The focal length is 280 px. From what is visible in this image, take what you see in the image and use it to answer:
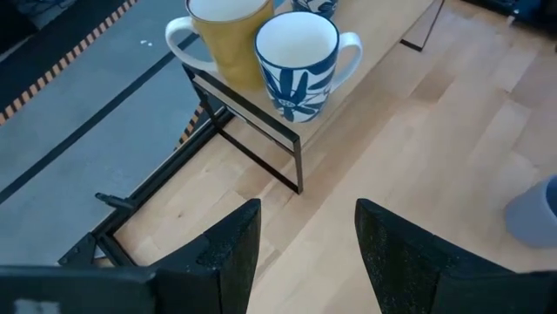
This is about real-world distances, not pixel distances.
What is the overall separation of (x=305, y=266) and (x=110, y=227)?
1.080ft

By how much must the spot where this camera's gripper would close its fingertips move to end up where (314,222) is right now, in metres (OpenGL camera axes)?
(0.044, -0.082, -0.343)

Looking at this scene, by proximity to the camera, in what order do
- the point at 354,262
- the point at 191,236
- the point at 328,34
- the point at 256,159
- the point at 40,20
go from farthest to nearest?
the point at 40,20
the point at 256,159
the point at 191,236
the point at 354,262
the point at 328,34

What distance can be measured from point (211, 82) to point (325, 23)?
0.529ft

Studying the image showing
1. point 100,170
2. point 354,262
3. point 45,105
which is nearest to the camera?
point 354,262

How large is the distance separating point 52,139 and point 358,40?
1.91 meters

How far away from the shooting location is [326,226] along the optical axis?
449 millimetres

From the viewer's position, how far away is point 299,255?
0.43 metres

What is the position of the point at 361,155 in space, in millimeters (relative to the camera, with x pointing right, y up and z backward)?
(142, 7, -496)

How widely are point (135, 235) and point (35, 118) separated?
1.77 metres

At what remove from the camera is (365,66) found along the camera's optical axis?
1.287 feet

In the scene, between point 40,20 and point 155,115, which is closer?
point 155,115

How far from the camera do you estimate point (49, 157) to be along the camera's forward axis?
1.55 metres

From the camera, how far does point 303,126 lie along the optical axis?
0.36 m

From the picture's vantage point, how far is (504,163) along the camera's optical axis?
0.47 meters

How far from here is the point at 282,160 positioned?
508mm

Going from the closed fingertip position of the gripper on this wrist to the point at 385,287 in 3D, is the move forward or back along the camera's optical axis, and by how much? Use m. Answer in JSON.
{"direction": "back", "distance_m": 0.029}

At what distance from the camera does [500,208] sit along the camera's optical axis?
43.4 cm

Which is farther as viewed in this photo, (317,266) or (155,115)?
(155,115)

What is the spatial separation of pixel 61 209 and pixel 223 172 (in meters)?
1.35

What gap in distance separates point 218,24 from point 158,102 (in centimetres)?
151.2

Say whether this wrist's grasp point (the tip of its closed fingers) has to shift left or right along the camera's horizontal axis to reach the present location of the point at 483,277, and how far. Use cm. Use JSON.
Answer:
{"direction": "right", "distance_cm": 2.4}

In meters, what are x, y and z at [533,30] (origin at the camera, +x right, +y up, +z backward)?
(0.527, 0.270, -0.582)

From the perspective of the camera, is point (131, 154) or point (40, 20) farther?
point (40, 20)

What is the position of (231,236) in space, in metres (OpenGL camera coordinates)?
(-0.013, -0.020, -0.073)

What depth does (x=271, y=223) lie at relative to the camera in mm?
459

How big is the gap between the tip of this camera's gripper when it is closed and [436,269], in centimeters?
5.6
